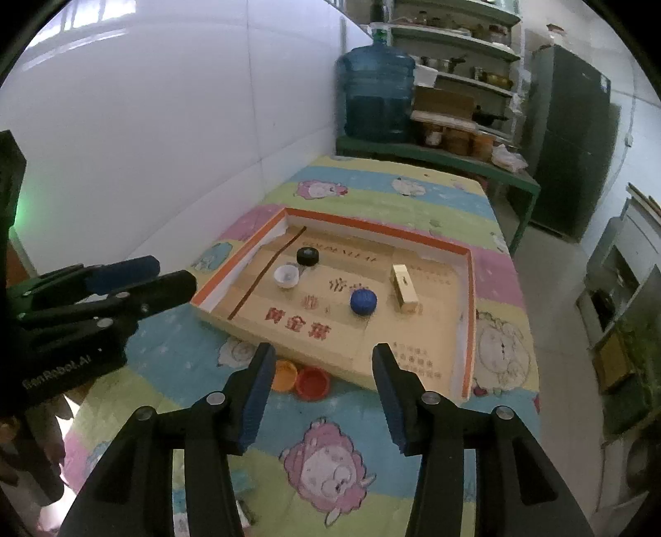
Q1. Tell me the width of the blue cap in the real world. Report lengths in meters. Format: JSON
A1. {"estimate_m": 0.030}

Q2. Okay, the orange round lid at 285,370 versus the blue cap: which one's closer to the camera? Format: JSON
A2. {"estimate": "orange round lid"}

